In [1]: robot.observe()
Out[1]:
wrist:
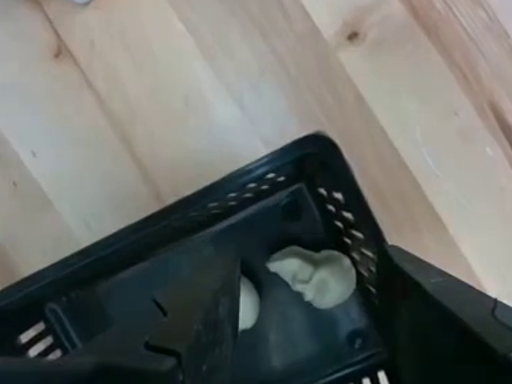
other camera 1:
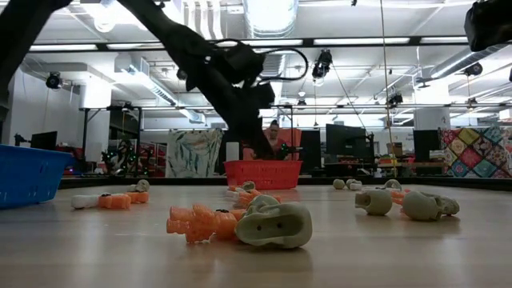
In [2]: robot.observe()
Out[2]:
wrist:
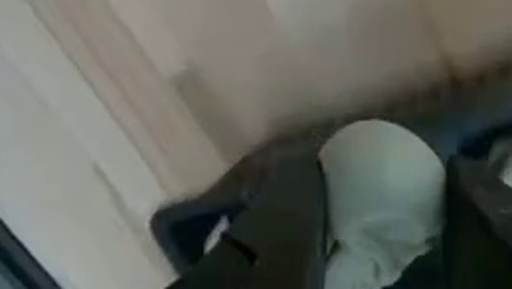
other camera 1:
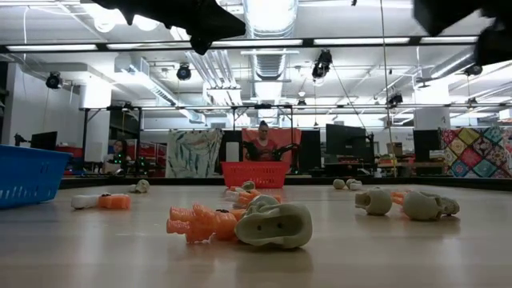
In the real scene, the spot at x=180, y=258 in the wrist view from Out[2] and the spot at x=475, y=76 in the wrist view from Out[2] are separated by 0.100 metres, point to point.
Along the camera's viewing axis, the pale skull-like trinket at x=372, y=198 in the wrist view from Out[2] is 0.102 metres out.
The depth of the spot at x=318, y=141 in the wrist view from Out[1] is 0.124 metres.
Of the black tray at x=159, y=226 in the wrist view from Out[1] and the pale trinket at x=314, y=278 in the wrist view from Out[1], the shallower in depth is the black tray.
